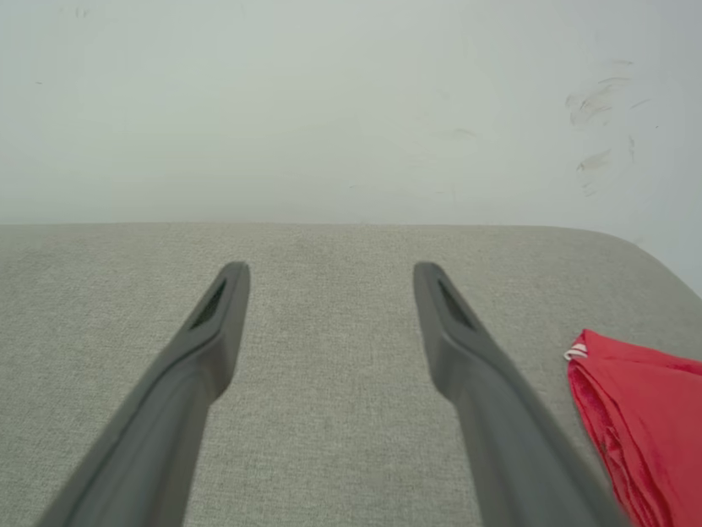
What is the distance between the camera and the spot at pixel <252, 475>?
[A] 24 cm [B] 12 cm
[A]
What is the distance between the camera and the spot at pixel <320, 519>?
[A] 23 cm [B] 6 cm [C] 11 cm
[A]
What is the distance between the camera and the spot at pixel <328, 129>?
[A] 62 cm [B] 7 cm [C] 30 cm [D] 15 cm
[A]
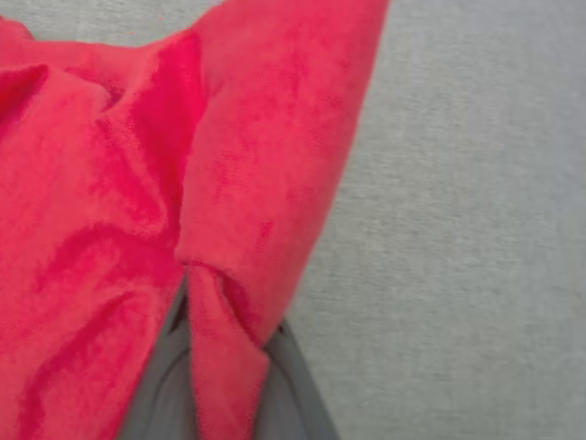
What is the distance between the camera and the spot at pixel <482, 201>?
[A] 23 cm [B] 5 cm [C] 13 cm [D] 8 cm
[A]
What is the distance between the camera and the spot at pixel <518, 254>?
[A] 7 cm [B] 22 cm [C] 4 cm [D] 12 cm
[B]
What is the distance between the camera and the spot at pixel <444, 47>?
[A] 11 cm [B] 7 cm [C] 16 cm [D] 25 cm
[D]
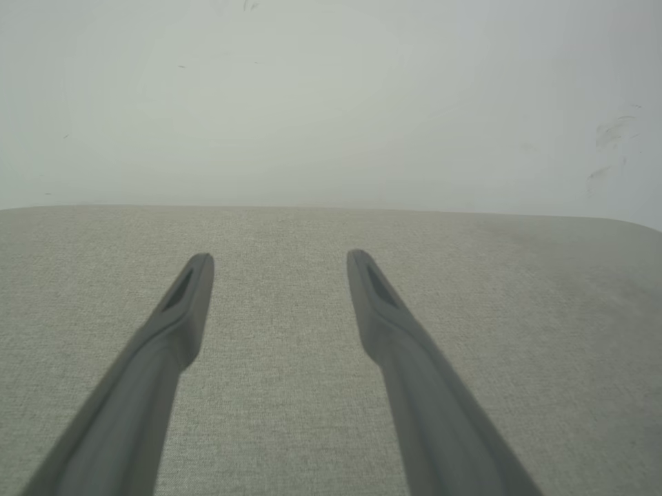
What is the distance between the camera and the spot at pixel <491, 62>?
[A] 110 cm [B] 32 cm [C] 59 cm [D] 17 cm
[C]
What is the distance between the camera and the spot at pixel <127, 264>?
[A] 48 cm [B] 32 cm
[B]
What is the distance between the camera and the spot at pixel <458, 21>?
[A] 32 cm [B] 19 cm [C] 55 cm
[C]
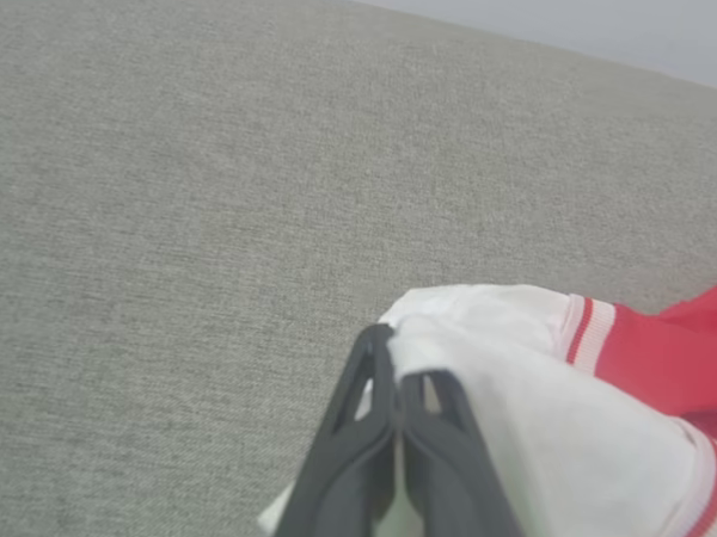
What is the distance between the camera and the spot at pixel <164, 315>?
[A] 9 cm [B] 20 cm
[B]
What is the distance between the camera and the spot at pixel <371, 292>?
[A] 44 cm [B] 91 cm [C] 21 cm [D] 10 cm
[C]
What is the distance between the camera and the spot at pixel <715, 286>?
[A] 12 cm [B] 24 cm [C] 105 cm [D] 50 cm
[B]
